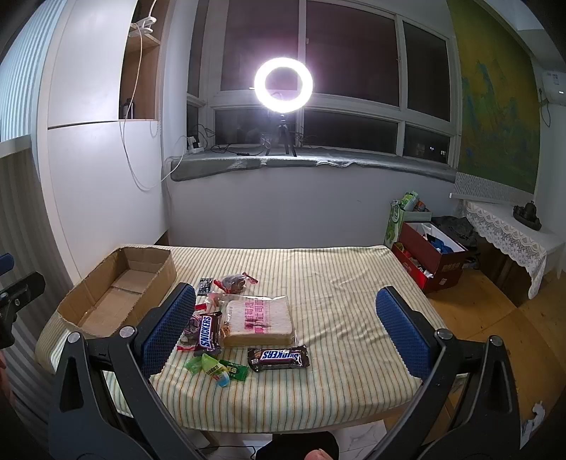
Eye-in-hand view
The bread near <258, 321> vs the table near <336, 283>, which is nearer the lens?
The bread
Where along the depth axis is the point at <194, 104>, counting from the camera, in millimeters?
1155mm
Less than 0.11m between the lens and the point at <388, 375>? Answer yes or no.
No
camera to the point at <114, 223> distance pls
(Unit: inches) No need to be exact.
20in
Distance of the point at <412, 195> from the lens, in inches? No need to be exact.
38in
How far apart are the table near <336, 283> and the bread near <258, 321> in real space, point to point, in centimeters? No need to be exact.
21cm
